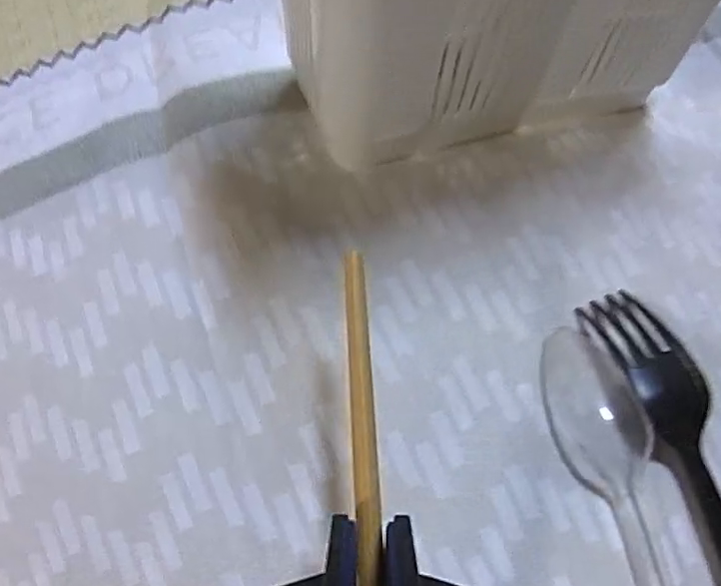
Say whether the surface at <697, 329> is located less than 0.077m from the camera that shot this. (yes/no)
no

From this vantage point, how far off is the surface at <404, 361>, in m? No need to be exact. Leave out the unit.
0.17

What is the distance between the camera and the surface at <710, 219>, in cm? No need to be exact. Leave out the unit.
20

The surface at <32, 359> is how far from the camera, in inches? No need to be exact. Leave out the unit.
7

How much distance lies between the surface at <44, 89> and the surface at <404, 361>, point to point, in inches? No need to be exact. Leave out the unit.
7

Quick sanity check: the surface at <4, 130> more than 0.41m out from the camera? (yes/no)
no

